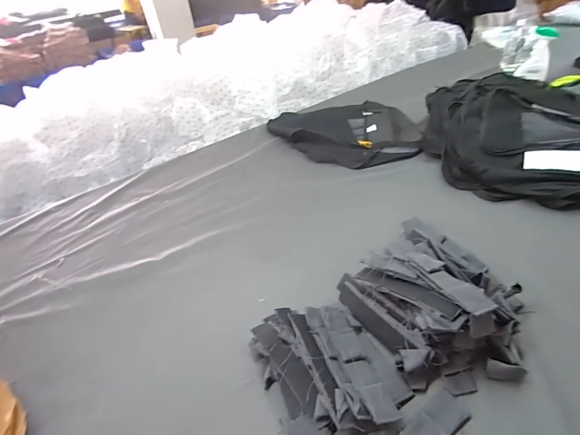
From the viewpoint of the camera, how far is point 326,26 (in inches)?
87.08

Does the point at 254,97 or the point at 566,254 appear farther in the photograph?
the point at 254,97

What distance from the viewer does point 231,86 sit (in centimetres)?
155.2

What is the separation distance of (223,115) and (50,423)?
122.3cm

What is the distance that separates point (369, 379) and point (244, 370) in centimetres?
20.9

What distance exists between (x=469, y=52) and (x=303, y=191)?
5.833 ft

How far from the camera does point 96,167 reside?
1.551 metres

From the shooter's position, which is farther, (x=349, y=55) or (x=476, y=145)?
(x=349, y=55)

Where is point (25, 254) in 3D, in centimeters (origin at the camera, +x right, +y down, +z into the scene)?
(-72.2, 10.2, 89.8)

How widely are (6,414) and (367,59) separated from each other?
1.949 metres

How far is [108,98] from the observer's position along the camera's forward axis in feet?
6.194

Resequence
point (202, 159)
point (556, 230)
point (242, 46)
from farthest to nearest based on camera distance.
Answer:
point (242, 46) → point (202, 159) → point (556, 230)

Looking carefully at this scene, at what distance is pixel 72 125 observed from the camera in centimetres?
177.2

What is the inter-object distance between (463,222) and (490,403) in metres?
0.474

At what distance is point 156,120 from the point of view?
5.737ft

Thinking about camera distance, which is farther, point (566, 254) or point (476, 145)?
point (476, 145)

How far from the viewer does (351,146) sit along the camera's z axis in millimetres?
1114

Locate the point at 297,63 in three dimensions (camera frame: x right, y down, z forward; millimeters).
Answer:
(38, -735, 1572)

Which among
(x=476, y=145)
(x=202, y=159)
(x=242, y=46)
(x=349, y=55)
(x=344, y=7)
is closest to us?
(x=476, y=145)

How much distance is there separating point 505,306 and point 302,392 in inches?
14.00

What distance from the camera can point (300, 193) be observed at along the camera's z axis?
97.7 centimetres

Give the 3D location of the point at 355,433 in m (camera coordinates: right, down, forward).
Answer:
(0.095, 0.313, 0.477)

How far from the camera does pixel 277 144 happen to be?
47.21 inches
